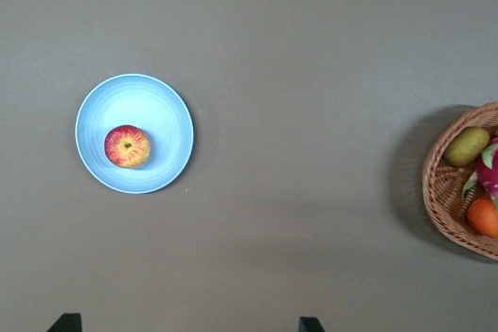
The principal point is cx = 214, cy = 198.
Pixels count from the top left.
Assuming the axes x right, y down, z forward, what is the location of the apple in cm relative to the camera?
(-13.5, -8.9, 57.8)
